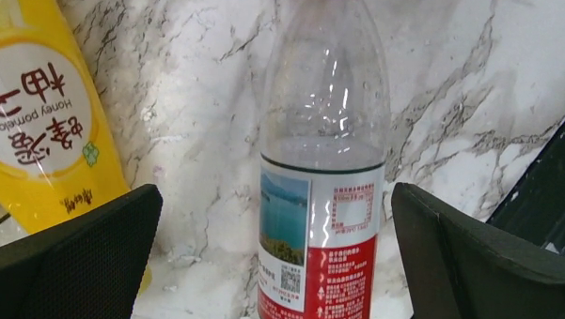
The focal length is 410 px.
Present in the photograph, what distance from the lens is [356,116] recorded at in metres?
0.184

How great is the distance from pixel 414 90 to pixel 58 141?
184mm

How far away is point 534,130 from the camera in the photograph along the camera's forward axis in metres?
0.247

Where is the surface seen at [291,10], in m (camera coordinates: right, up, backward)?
(0.005, 0.080, -0.214)

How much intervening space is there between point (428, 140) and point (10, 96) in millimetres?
211

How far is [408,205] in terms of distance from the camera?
0.437ft

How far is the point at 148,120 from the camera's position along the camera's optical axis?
0.739 feet

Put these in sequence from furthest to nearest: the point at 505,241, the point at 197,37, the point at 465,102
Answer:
the point at 465,102 → the point at 197,37 → the point at 505,241

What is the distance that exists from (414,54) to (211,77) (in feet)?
0.377

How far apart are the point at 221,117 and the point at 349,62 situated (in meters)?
0.081

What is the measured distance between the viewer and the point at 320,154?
0.178 meters

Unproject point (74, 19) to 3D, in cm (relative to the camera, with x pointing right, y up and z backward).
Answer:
(-10.6, 7.2, -20.7)

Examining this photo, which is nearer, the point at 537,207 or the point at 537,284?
the point at 537,284

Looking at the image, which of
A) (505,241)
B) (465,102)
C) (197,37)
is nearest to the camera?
(505,241)

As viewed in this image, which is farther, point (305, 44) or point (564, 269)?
point (305, 44)

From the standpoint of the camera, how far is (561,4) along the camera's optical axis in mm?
226

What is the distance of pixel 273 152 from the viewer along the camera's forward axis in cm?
18.8

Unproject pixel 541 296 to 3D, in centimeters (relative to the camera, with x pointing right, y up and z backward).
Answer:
(4.0, -2.1, -6.3)

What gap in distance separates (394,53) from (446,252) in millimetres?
152

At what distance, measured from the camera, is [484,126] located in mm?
243

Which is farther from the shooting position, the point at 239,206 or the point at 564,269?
the point at 239,206

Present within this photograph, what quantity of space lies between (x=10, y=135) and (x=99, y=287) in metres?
0.093

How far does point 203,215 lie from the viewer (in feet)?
0.802
